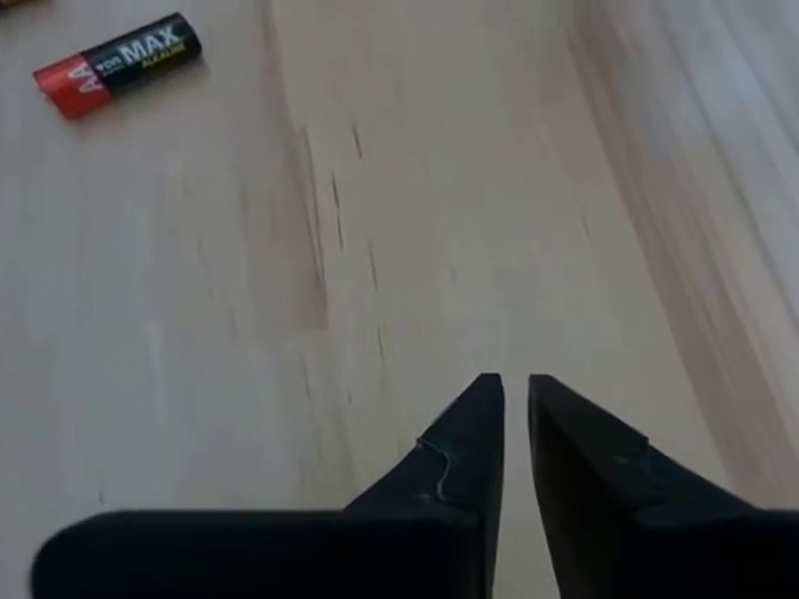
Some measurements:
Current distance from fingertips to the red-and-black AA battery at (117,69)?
~0.162 meters.
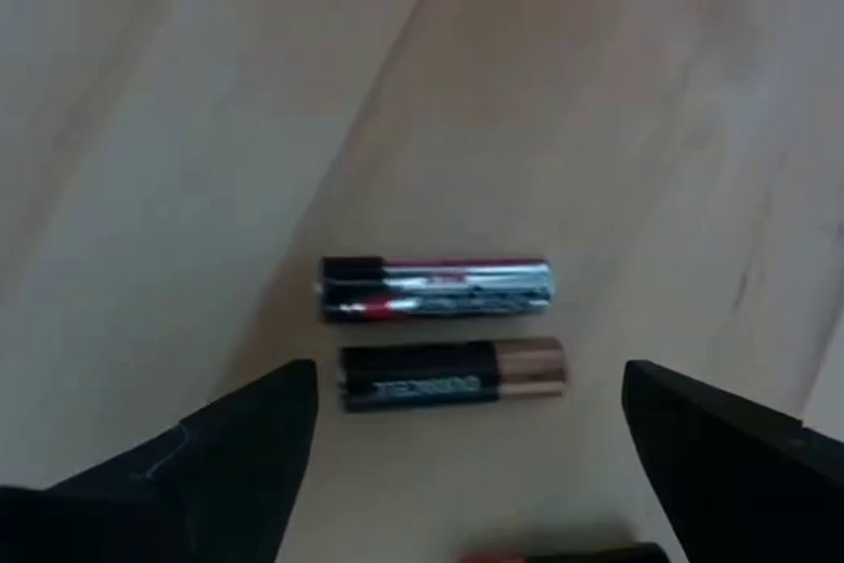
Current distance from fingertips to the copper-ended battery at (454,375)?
~0.003 meters.
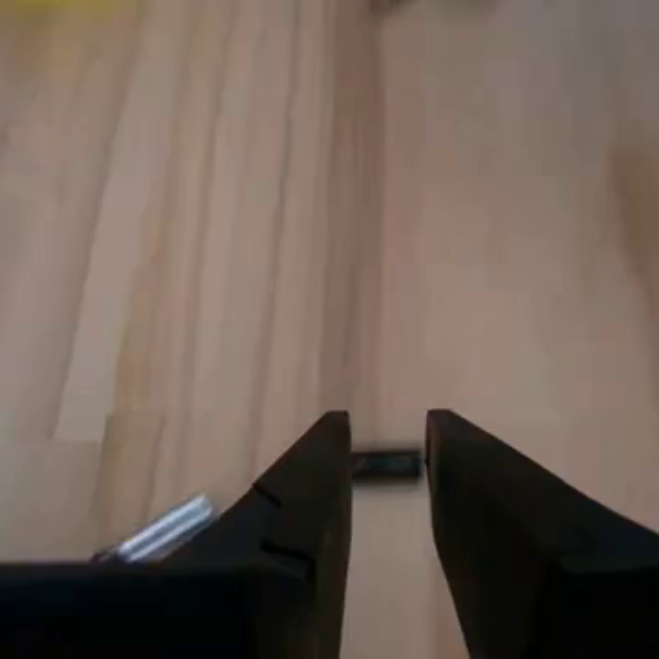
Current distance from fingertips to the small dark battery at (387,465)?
~0.119 meters.
